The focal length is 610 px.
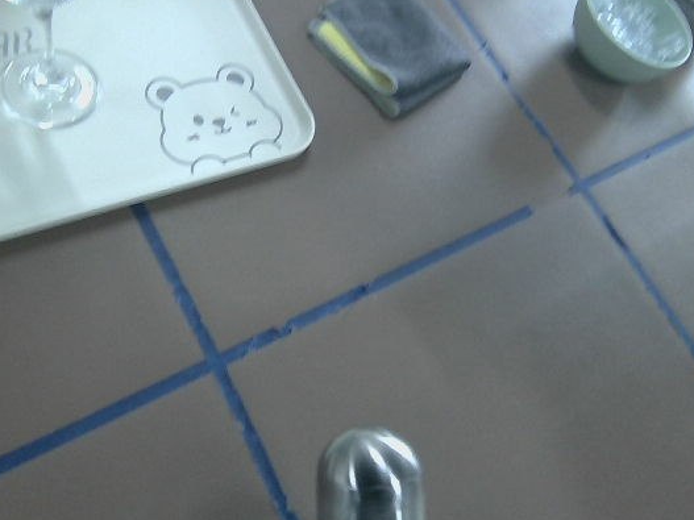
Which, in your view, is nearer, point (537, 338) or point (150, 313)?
point (150, 313)

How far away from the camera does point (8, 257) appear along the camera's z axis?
1.237 ft

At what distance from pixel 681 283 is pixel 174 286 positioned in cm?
42.6

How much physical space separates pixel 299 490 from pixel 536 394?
18.9cm

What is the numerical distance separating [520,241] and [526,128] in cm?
11.5

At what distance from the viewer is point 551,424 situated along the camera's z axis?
0.45m

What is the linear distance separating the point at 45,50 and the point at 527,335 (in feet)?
1.36

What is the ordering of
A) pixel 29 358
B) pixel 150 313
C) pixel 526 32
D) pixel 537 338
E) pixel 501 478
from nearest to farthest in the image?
pixel 29 358 → pixel 150 313 → pixel 501 478 → pixel 537 338 → pixel 526 32

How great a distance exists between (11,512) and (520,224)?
0.41m

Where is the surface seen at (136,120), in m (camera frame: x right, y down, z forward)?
(-0.153, -0.101, 0.437)

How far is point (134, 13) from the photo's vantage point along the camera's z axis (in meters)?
0.47

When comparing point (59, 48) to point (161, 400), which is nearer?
point (161, 400)

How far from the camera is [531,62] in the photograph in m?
0.58

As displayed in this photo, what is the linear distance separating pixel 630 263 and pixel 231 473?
0.37 m

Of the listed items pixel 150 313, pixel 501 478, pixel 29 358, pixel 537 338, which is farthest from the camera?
pixel 537 338

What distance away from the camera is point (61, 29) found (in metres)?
0.44

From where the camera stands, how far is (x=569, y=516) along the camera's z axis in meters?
0.43

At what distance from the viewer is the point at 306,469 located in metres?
0.39

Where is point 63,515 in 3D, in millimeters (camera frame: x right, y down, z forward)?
(-157, 141, 337)

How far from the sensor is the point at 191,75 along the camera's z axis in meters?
0.47

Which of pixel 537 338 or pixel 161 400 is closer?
pixel 161 400

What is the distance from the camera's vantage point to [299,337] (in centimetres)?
41.6

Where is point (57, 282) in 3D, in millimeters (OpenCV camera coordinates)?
(-183, 14, 381)
